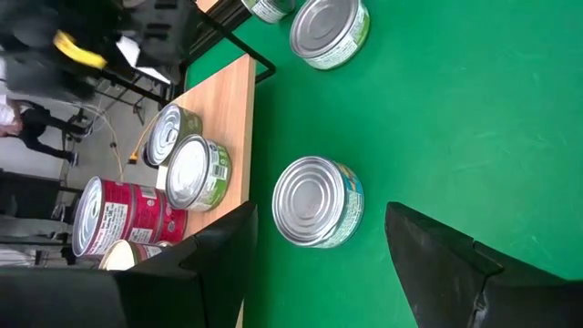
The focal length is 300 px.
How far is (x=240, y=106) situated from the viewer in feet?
1.142

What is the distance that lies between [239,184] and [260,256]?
8.6cm

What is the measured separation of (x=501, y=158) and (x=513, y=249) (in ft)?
0.203

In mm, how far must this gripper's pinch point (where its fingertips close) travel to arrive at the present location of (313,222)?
149

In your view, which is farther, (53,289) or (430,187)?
(430,187)

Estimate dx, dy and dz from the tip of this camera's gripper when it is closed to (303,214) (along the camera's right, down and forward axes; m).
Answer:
(-0.001, 0.024, 0.155)

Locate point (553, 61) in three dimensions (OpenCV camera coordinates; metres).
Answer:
(0.178, -0.072, 0.200)

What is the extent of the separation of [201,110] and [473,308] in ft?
1.304

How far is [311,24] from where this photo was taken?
1.062 feet

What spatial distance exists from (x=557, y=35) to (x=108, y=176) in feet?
11.284

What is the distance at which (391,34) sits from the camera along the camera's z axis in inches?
11.42

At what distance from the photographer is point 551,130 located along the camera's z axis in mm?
191

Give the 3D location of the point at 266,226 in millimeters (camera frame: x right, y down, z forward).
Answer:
(-31, 67, 334)

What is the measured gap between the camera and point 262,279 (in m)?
0.318

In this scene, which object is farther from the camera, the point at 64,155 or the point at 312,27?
the point at 64,155

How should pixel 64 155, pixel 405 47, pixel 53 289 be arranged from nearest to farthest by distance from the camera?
1. pixel 53 289
2. pixel 405 47
3. pixel 64 155

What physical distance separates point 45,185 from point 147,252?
3.700m

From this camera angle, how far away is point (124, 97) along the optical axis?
323.6 centimetres

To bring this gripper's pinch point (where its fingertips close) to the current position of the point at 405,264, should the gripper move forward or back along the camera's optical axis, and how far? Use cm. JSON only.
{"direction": "back", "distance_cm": 2.0}

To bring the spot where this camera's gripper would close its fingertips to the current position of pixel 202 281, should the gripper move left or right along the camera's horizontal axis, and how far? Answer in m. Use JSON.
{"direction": "left", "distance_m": 0.030}

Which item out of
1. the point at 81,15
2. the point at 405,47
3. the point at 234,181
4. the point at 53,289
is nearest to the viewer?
the point at 53,289

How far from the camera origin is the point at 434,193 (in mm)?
229

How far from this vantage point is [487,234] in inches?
7.87

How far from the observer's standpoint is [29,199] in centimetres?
283.7

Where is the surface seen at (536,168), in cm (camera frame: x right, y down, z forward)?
(15.9, 0.1, 19.2)

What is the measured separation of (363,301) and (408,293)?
17.1 cm

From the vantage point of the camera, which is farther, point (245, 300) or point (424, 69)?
point (245, 300)
